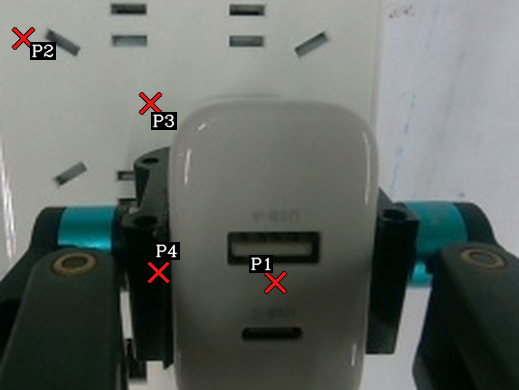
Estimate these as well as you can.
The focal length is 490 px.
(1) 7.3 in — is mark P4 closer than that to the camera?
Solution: Yep.
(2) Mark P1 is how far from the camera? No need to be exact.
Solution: 3 in.
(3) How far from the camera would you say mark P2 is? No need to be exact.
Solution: 4 in.
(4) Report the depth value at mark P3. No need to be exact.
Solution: 4 in.
